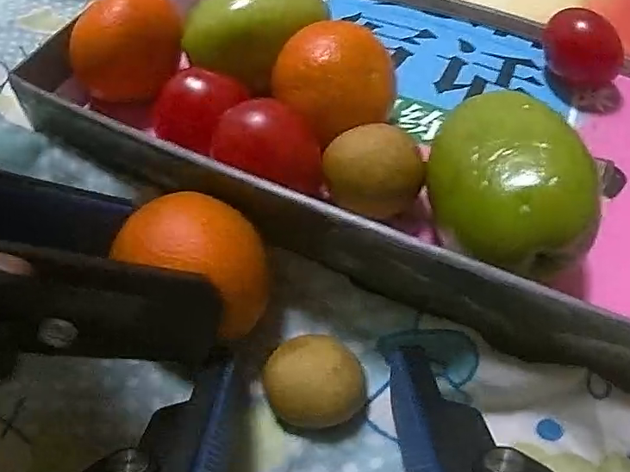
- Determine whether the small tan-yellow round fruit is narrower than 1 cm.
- No.
